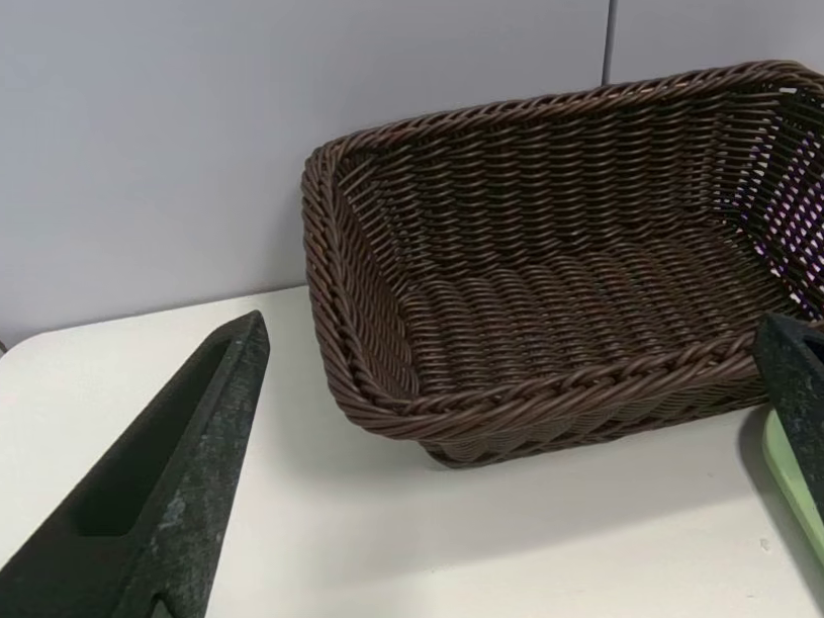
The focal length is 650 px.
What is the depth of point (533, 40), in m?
0.34
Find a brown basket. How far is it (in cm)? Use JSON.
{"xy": [563, 239], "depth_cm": 41.6}
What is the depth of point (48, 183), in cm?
35.4
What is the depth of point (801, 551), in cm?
29.8
